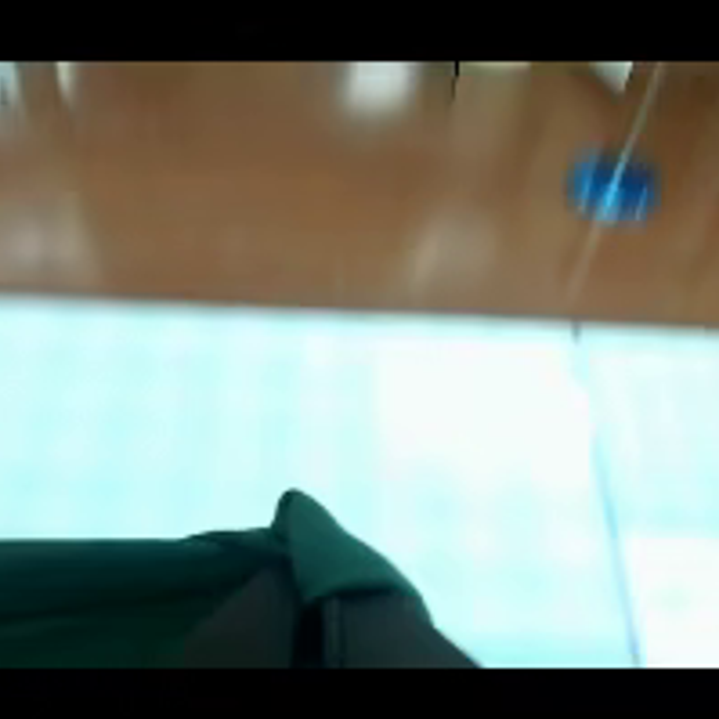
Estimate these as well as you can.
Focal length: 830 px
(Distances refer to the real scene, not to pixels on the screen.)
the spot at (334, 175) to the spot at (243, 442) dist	42.6 cm
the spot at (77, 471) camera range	78.3 cm
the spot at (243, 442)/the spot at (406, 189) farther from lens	the spot at (406, 189)
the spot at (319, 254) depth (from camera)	99.2 cm
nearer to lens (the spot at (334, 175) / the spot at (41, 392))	the spot at (41, 392)
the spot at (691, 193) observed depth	112.8 cm
